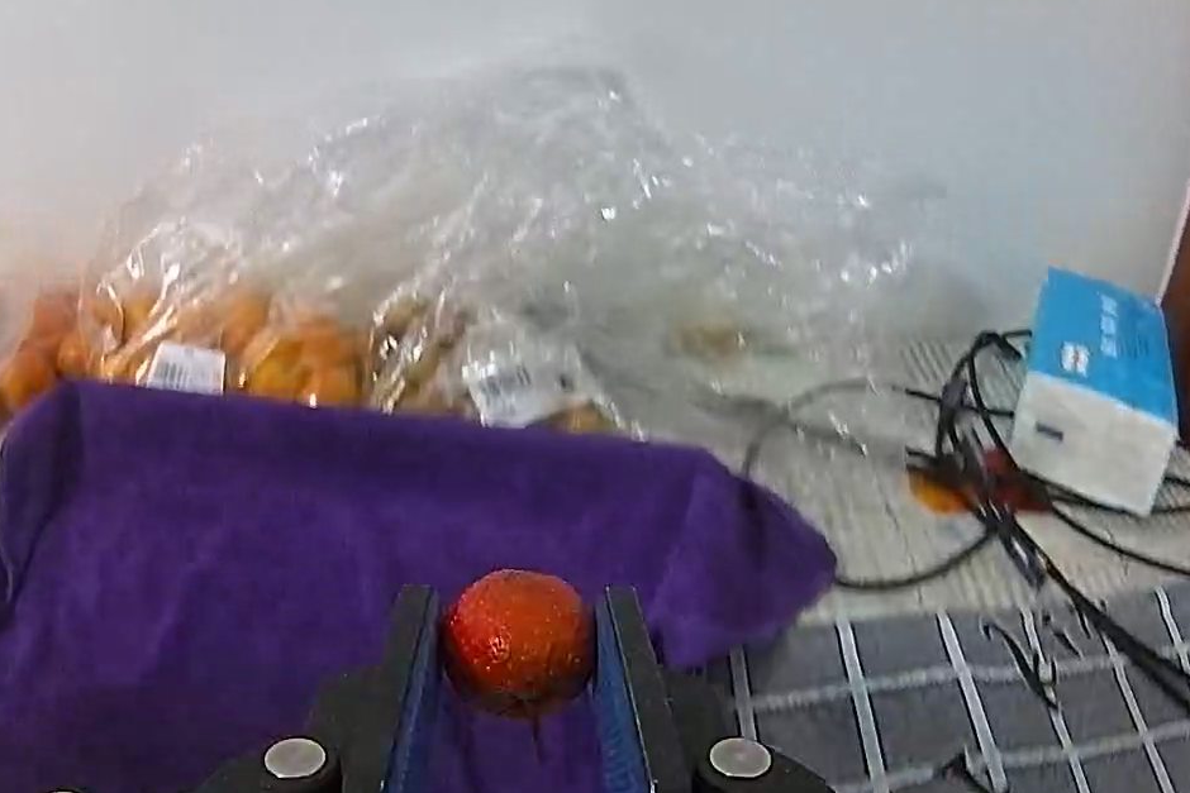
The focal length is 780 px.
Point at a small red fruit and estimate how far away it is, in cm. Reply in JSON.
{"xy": [518, 633], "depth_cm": 10.9}
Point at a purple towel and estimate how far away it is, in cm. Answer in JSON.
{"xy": [181, 564], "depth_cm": 30.8}
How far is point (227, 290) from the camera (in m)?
0.41
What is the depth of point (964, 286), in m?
0.43
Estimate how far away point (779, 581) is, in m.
0.29
